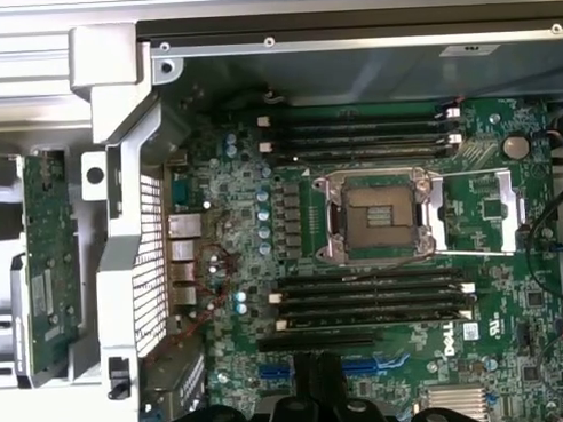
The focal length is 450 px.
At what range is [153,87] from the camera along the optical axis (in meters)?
0.21

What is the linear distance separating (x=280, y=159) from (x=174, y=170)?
0.276 feet

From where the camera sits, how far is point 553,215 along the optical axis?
35.8 cm

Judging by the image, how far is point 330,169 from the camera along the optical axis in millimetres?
360

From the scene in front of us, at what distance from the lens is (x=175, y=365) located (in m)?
0.29

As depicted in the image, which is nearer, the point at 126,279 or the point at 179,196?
the point at 126,279

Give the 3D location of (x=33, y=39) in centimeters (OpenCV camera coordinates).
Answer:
(-21.5, -14.9, 38.1)

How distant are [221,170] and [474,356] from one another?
24.9 cm

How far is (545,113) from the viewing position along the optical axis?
1.190ft

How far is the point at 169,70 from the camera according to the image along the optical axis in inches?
8.42

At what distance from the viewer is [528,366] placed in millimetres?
359

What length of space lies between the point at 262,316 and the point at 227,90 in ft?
0.58

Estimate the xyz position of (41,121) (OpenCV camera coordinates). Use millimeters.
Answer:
(-206, -77, 379)

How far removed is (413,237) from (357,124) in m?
0.10

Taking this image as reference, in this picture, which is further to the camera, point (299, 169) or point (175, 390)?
point (299, 169)

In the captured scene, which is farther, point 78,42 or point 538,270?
point 538,270

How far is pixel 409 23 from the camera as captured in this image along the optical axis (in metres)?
0.21

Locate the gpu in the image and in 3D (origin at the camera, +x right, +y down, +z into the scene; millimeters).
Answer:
[49, 261], at (-164, 36, 317)
